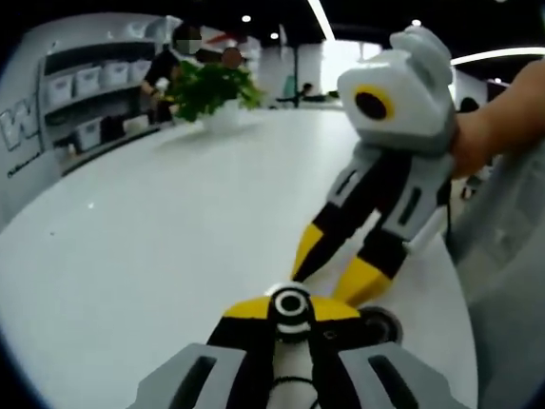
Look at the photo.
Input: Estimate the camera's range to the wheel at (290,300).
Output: The wheel at (290,300) sits 12.4 cm from the camera.
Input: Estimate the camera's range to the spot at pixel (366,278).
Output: The spot at pixel (366,278) sits 10.3 cm from the camera.
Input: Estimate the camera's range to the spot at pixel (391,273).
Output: The spot at pixel (391,273) sits 9.7 cm from the camera.
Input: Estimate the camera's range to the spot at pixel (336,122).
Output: The spot at pixel (336,122) sits 96.9 cm from the camera.
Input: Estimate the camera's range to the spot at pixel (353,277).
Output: The spot at pixel (353,277) sits 11.1 cm from the camera.
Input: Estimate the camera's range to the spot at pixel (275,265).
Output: The spot at pixel (275,265) sits 17.7 cm from the camera.
